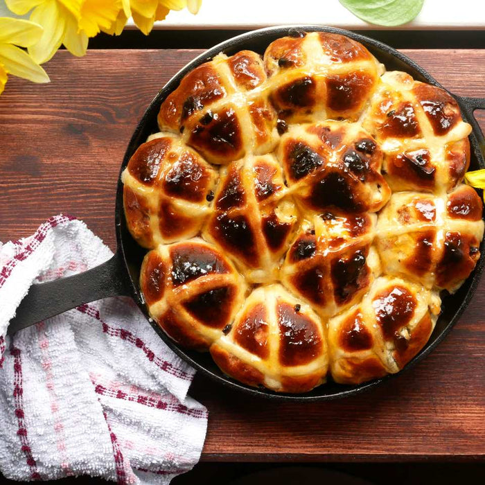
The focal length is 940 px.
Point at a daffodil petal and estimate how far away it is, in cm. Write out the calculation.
Position in the image: (74, 37)
Opposite edges: (67, 15), (80, 56)
Size in pixels = √((80 − 67)² + (56 − 15)²) = 43 px
Real size ≈ 3.1 cm
Depth = focal length × real size ÷ size in pixels = 940 × 3.1 ÷ 43 = 67.8 cm
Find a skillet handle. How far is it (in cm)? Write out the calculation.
Position in the image: (71, 293)
Opposite edges: (8, 325), (125, 271)
Size in pixels = √((125 − 8)² + (325 − 271)²) = 129 px
Real size ≈ 10.8 cm
Depth = focal length × real size ÷ size in pixels = 940 × 10.8 ÷ 129 = 78.7 cm
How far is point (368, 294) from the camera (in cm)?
74.8
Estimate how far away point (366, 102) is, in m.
0.76
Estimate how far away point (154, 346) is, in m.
0.83
